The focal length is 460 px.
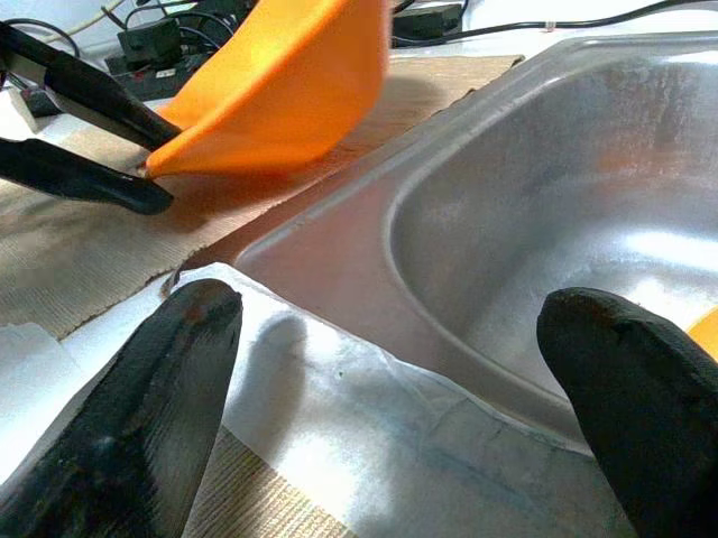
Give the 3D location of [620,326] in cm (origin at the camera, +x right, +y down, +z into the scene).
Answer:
(4.4, 1.1, 7.5)

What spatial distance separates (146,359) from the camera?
0.067m

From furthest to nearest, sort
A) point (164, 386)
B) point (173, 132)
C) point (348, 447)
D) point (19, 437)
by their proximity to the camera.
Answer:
1. point (173, 132)
2. point (19, 437)
3. point (348, 447)
4. point (164, 386)

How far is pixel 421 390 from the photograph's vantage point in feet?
0.353

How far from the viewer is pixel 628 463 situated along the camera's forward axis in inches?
2.89

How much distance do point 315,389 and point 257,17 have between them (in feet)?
0.868

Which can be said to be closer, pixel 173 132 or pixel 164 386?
pixel 164 386

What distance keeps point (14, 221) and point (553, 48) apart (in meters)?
0.420

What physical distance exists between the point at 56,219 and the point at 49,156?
0.067 meters

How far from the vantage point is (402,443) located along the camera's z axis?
0.095 meters

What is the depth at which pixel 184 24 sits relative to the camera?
0.566m

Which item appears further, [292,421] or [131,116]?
[131,116]

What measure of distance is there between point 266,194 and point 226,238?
4.6 cm

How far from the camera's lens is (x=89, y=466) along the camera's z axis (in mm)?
53

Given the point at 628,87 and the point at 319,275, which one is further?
the point at 628,87

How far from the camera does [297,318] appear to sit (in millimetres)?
136

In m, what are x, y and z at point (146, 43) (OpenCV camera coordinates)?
(-0.241, -0.247, 0.502)

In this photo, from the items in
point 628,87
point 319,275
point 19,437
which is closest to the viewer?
point 19,437

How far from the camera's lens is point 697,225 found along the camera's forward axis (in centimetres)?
37.6

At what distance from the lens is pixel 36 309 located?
0.173 m

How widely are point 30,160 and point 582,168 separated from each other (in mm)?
375

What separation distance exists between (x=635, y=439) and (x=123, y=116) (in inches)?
9.58

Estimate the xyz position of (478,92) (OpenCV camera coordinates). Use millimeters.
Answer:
(86, -122, 320)
